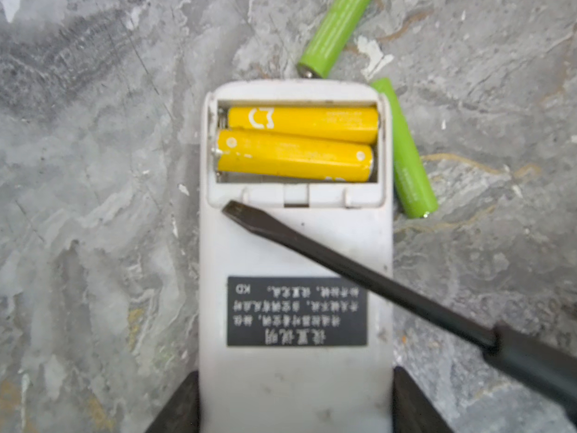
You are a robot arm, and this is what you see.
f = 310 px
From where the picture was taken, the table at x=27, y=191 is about 99 mm away.
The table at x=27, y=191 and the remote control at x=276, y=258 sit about 82 mm from each other.
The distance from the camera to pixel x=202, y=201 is 85 mm.
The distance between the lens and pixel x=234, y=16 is 104 mm.
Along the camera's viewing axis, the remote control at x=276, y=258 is 82 mm out.
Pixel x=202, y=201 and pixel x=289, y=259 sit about 28 mm from each other.
